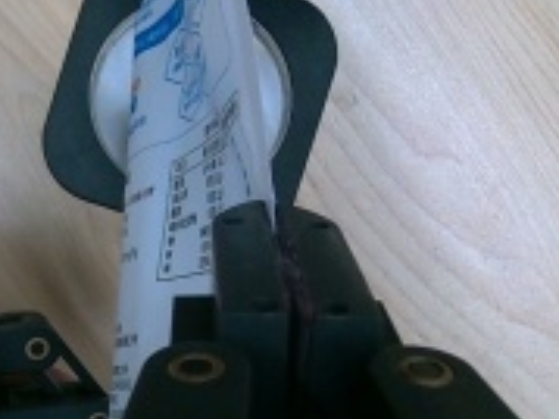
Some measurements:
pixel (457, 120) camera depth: 28.9 cm.
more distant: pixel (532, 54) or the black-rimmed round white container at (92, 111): Pixel (532, 54).
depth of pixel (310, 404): 8.2 cm.
